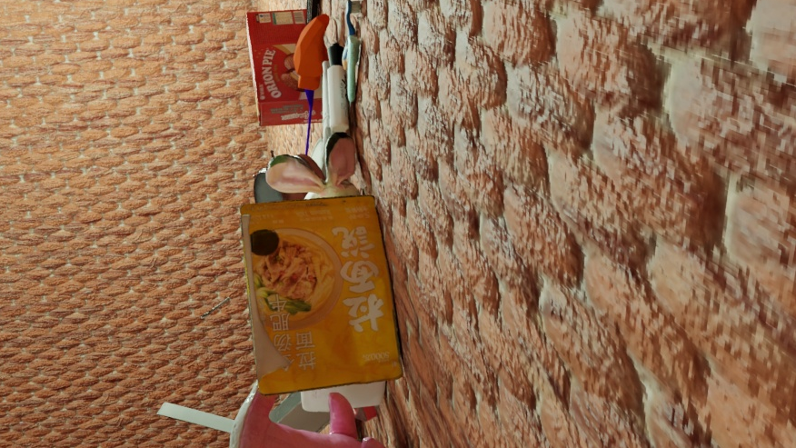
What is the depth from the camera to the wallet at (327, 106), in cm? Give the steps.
Edges: (327, 60), (327, 141)
Physical size across the view ≈ 11.2 cm
Apparent size = 141 - 60 = 81 px
Focal length ≈ 830 px
Distance from the camera = focal length × physical size / apparent size = 830 × 11.2 / 81 = 114.8 cm
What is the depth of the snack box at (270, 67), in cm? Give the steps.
Edges: (274, 10), (279, 125)
Physical size across the view ≈ 19.6 cm
Apparent size = √((279 - 274)² + (125 - 10)²) = 115 px
Distance from the camera = focal length × physical size / apparent size = 830 × 19.6 / 115 = 141.5 cm
